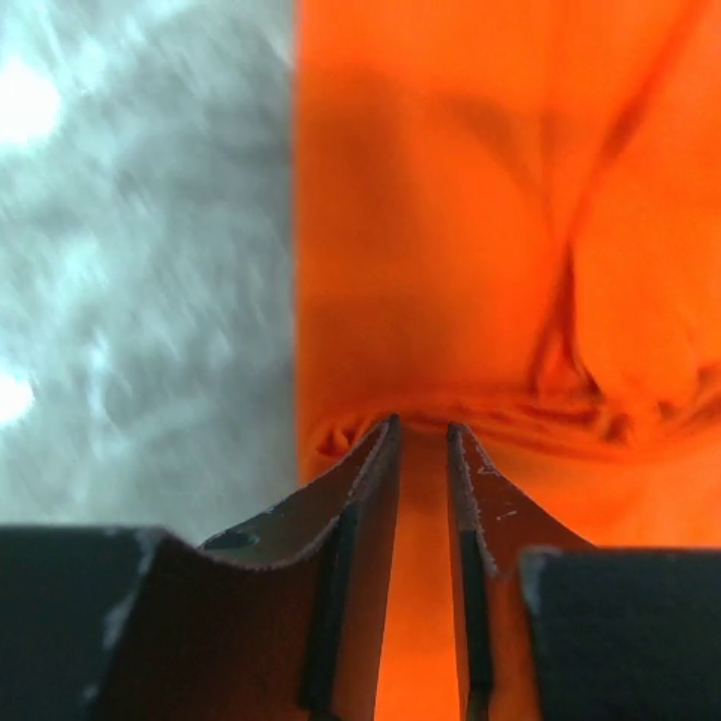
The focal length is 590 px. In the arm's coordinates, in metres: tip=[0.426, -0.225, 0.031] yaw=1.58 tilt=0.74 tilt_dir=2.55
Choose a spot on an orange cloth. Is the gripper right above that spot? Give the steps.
Orange cloth: at (565, 202)
Spot straight below the gripper: (407, 421)
Offset right in the picture ≈ 0.052 m
Offset up in the picture ≈ 0.057 m
Picture right, in the arm's axes = (cos(yaw), sin(yaw)) = (cos(1.58), sin(1.58)) = (-0.009, 1.000)
Picture up, in the arm's axes = (-sin(yaw), cos(yaw)) = (-1.000, -0.009)
Move = offset right * picture right + offset up * picture up = 0.052 * (-0.009, 1.000) + 0.057 * (-1.000, -0.009) = (-0.057, 0.051) m
Target = tip + move = (0.426, -0.225) + (-0.057, 0.051) = (0.369, -0.174) m
Length of the move = sqrt((-0.057)^2 + 0.051^2) = 0.076 m
Lined up (within 0.02 m)? 0.076 >= 0.02, so no
